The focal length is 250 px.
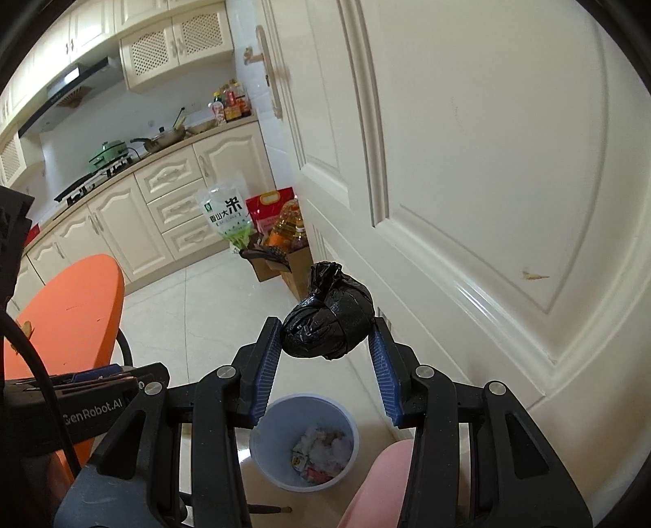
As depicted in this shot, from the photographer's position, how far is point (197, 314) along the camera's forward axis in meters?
1.164

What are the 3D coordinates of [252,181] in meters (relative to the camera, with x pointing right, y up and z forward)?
(-0.439, 0.496, 1.422)

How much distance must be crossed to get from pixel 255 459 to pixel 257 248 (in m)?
0.814

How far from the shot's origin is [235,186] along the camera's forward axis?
1334 millimetres

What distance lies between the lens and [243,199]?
4.549 feet

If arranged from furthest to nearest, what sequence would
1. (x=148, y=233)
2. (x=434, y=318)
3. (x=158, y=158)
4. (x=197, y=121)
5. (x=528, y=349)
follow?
(x=197, y=121), (x=148, y=233), (x=158, y=158), (x=434, y=318), (x=528, y=349)

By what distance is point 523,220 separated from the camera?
116 millimetres

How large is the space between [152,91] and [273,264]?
1.621m

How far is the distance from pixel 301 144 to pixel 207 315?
100.1 cm

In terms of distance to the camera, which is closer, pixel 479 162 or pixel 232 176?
pixel 479 162

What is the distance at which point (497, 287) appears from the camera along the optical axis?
157 mm

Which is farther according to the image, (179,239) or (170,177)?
(179,239)

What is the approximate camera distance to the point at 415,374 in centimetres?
7.5

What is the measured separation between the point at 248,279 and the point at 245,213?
15.09 inches

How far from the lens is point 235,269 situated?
139.8cm

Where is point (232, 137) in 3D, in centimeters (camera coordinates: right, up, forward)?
(-52.7, 71.7, 123.2)

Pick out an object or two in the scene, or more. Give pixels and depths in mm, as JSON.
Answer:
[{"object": "black bag", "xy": [328, 321], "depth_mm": 106}]

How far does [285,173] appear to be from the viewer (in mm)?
1155
